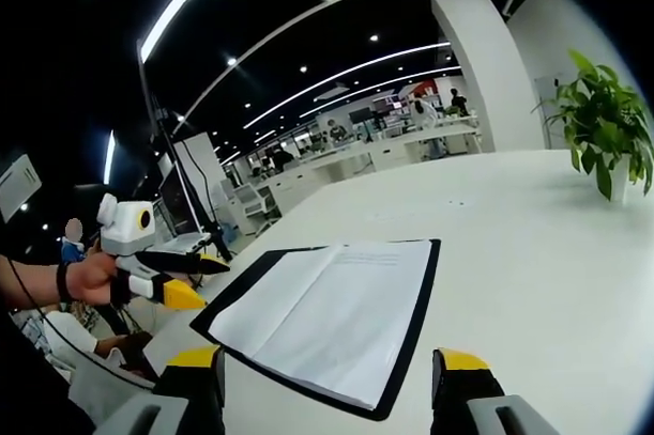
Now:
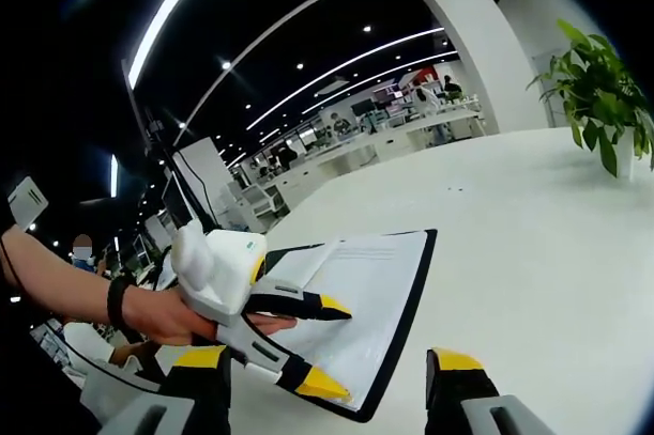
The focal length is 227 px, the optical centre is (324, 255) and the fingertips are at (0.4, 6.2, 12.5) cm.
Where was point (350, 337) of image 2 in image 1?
[359, 337]
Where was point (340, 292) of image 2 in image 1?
[348, 294]
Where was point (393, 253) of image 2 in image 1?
[398, 259]
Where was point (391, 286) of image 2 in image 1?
[398, 291]
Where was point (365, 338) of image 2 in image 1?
[375, 339]
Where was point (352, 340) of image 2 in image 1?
[362, 340]
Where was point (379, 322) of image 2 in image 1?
[388, 324]
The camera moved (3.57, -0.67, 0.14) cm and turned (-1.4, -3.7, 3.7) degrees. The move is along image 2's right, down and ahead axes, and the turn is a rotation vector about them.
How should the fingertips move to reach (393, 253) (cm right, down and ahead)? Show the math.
Same point in image 1: (398, 259)
Lens distortion: small
Corrected for the turn = (398, 259) rotated by (1.4, 3.7, -3.7) degrees = (415, 248)
Disparity in x = 415 - 393 = 22 px
Pixels from centre = 415 - 324 = 91 px
Depth = (focal length · move right - pixels from centre · move ahead) / disparity = (227 · 3.57 - 91 · 0.14) / 22 = (810.39 - 12.74) / 22 = 797.65 / 22 = 36.3 cm
Right of the camera ≈ 11.3 cm
Down from the camera ≈ -0.2 cm
Offset = (right, down, depth) - fingertips = (11.3, -0.2, 36.3) - (0.4, 6.2, 12.5) = (10.9, -6.4, 23.8) cm
Would closing now pinch that exact spot? no
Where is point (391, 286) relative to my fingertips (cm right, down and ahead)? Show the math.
Same point in image 1: (398, 291)
Lens distortion: too large to triangulate
Depth ≈ 29.4 cm
Right of the camera ≈ 9.0 cm
Down from the camera ≈ 4.3 cm
Offset = (right, down, depth) - fingertips = (9.0, 4.3, 29.4) - (0.4, 6.2, 12.5) = (8.6, -1.9, 16.9) cm
Would closing now pinch that exact spot? no
